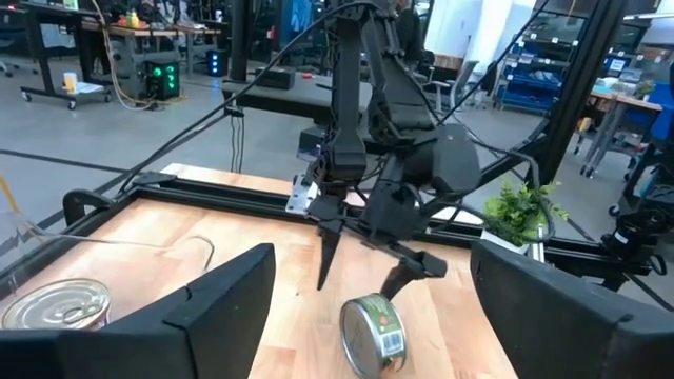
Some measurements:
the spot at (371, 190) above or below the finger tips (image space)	Above.
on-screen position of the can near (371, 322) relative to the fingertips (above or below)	Below.
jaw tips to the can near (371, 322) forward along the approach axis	18.4 cm.
